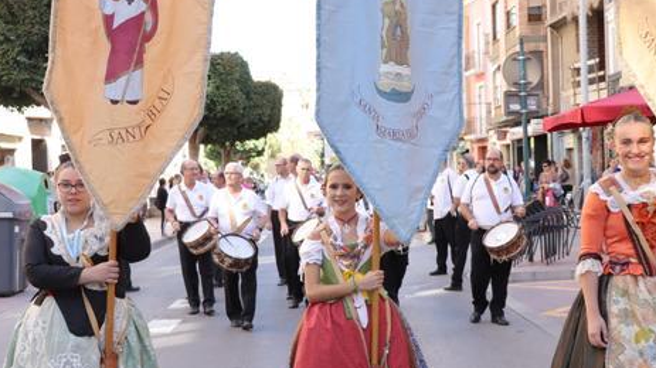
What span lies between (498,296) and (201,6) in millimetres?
6867

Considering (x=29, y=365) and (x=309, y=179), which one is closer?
(x=29, y=365)

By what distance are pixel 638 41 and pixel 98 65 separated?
8.24ft

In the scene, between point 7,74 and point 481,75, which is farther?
point 481,75

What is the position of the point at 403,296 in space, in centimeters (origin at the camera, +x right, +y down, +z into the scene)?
(99, 148, 1349)

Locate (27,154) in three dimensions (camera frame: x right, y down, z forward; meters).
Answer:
(-12.12, -1.17, 41.49)

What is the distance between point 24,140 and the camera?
41.3m

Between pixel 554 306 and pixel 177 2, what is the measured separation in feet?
28.3

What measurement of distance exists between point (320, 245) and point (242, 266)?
5.94 m

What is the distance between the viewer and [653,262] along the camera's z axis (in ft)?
14.8

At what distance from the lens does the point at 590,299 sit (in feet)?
14.6

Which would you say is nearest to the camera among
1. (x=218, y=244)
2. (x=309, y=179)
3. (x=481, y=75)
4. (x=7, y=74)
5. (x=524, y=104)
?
(x=218, y=244)

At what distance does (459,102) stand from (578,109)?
12019mm

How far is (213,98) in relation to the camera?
52.5m

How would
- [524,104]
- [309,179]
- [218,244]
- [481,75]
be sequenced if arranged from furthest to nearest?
[481,75] > [524,104] > [309,179] > [218,244]

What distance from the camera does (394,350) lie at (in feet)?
15.0

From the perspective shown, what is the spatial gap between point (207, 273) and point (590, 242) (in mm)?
8020

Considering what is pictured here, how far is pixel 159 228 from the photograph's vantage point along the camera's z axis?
108 feet

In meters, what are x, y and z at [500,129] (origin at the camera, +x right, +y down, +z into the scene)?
(7.76, -2.45, 46.06)

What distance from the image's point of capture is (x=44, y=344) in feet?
14.6

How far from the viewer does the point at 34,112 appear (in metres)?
41.9

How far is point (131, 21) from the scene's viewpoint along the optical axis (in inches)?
184
